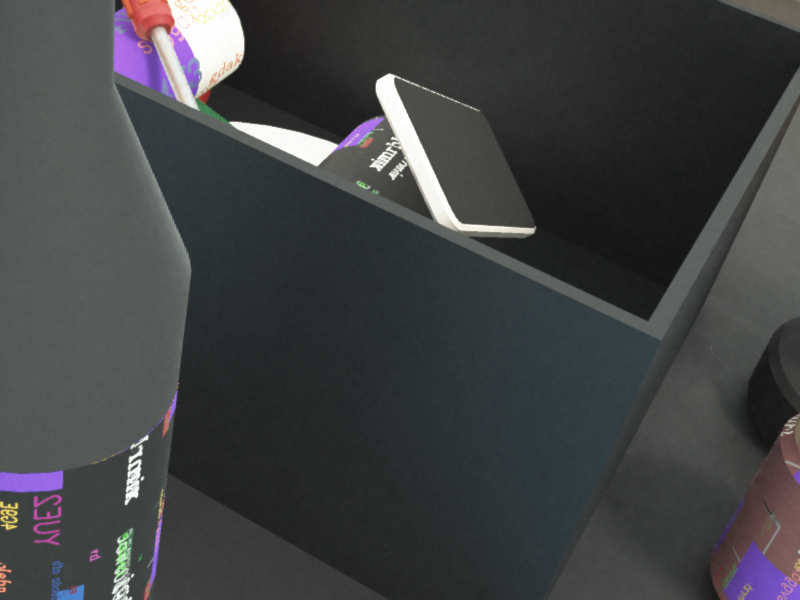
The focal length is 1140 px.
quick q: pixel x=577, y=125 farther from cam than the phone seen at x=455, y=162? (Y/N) Y
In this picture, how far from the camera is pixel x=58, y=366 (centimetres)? approx. 25.7 cm
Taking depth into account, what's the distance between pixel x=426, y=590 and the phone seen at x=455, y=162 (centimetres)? approx. 17.9 cm
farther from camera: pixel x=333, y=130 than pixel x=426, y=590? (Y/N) Y
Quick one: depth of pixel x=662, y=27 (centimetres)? approx. 59.5 cm
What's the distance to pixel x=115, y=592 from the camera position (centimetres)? approx. 32.5 cm
